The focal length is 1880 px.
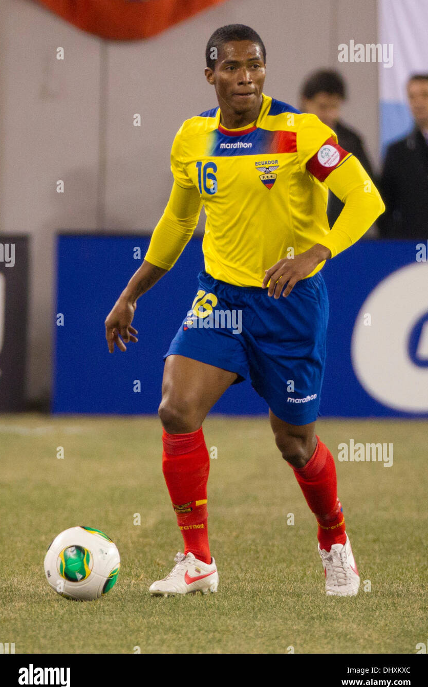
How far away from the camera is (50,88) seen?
20.0 meters

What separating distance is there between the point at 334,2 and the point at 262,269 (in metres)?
13.9

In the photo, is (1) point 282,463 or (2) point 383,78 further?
(2) point 383,78

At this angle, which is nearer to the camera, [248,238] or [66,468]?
[248,238]

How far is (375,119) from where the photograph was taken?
20.2 meters

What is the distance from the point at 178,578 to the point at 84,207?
46.7 ft

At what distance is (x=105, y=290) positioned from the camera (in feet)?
53.7

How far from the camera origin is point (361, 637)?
542cm

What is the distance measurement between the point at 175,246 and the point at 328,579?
1451 mm

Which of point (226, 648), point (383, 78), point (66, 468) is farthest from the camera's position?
point (383, 78)

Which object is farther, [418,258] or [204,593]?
[418,258]

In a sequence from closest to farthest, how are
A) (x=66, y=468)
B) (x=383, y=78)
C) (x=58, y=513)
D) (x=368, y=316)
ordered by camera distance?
(x=58, y=513)
(x=66, y=468)
(x=368, y=316)
(x=383, y=78)

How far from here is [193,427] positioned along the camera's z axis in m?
6.40

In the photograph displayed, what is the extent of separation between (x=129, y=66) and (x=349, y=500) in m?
10.6

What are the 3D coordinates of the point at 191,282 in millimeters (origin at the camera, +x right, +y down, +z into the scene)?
(-194, -528, 16344)

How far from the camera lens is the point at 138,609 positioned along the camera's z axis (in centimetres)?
596

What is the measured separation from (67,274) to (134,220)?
4.04 metres

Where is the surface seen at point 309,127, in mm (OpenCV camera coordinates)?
(328, -744, 6465)

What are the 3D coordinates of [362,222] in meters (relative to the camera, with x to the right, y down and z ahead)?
(0.50, -0.40, 6.28)

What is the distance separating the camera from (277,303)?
21.6ft

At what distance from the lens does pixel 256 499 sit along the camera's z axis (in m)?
10.3

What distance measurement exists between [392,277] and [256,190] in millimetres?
9658

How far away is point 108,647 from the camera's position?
5156 millimetres
